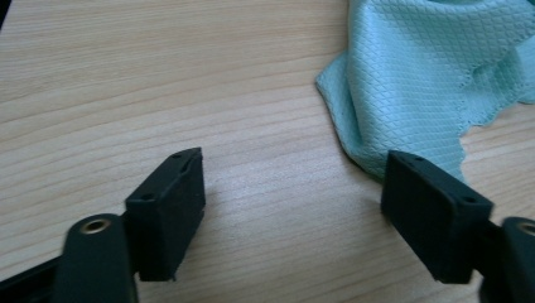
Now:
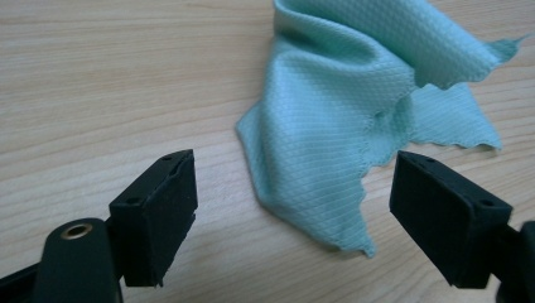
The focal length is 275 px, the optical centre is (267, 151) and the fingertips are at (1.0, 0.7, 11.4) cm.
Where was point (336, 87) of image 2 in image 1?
[432, 36]
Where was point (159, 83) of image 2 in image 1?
[232, 39]
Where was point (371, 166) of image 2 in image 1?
[470, 125]
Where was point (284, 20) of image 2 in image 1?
out of view
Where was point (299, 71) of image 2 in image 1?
[390, 18]
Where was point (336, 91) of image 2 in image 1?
[431, 41]
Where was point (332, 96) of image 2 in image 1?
[426, 47]
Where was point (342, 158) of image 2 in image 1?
[439, 114]
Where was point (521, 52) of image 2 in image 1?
out of view
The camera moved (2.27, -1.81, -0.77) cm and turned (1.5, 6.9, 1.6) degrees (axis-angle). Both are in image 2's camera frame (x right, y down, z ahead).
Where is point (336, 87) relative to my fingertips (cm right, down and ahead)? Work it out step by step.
Match in image 1: (432, 36)
Lens distortion: small
With the camera's turn undone = (432, 36) rotated by (-1.5, -6.9, -1.6) degrees = (386, 47)
Shift in x = 386 - 336 = 50 px
Pixels from centre = 386 - 267 = 119 px
Depth = (focal length * move right - pixels from centre * move ahead) / shift = (275 * 2.27 - 119 * (-0.77)) / 50 = (624.25 - (-91.63)) / 50 = 715.88 / 50 = 14.3 cm
Right of the camera = (x - centre x) * depth / focal length = (336 - 267) * 14.3 / 275 = 3.6 cm
Down from the camera = (y - centre y) * depth / focal length = (87 - 151) * 14.3 / 275 = -3.3 cm
From the fingertips = (right, down, depth) - fingertips = (3.6, -3.3, 14.3) - (1.0, 0.7, 11.4) = (2.6, -4.0, 2.9) cm
Would the fingertips close on that exact spot? no
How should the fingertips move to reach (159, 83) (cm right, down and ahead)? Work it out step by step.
Match in image 1: (232, 39)
Lens distortion: small
With the camera's turn undone = (232, 39) rotated by (-1.5, -6.9, -1.6) degrees = (195, 46)
Shift in y = 46 - 83 = -37 px
Pixels from centre = 46 - 151 = -105 px
Depth = (focal length * move down - pixels from centre * move ahead) / shift = (275 * (-1.81) - (-105) * (-0.77)) / (-37) = (-497.75 - 80.85) / (-37) = -578.6 / (-37) = 15.6 cm
Right of the camera = (x - centre x) * depth / focal length = (159 - 267) * 15.6 / 275 = -6.1 cm
Down from the camera = (y - centre y) * depth / focal length = (83 - 151) * 15.6 / 275 = -3.9 cm
From the fingertips = (right, down, depth) - fingertips = (-6.1, -3.9, 15.6) - (1.0, 0.7, 11.4) = (-7.1, -4.6, 4.2) cm
Would the fingertips close on that exact spot? no
